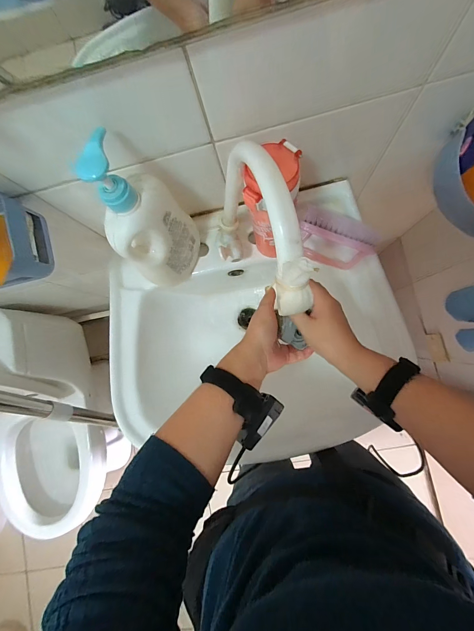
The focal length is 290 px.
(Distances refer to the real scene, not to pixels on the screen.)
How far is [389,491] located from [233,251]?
417 mm

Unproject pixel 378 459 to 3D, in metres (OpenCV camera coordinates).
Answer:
(0.277, 0.283, 0.568)

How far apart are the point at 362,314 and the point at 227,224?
273mm

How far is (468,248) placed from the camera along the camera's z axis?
0.675 meters

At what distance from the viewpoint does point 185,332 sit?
0.617 metres

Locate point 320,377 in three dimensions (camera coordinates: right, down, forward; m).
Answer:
(0.153, 0.114, 0.531)

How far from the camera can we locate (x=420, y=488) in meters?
0.493

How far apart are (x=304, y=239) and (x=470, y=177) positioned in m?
0.234

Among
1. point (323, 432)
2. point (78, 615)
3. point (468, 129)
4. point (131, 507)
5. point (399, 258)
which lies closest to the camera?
point (78, 615)

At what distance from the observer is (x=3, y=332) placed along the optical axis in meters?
0.762

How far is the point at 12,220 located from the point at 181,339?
0.345 meters

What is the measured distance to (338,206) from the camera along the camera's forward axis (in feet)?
1.673

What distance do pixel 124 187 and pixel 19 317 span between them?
0.711 meters

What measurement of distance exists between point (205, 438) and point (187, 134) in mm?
340

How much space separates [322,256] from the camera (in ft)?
1.617

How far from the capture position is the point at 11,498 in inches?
38.08

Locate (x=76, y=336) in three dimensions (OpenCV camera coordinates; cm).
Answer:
(-56.1, 7.2, 101.6)

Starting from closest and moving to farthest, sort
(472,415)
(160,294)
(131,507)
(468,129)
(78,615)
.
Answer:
(78,615) < (131,507) < (472,415) < (468,129) < (160,294)

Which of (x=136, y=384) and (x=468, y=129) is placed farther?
(x=136, y=384)

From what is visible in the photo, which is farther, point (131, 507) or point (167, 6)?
point (167, 6)

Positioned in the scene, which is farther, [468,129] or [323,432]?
[323,432]

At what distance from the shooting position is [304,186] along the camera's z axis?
1.680 feet

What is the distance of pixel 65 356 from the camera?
36.99 inches
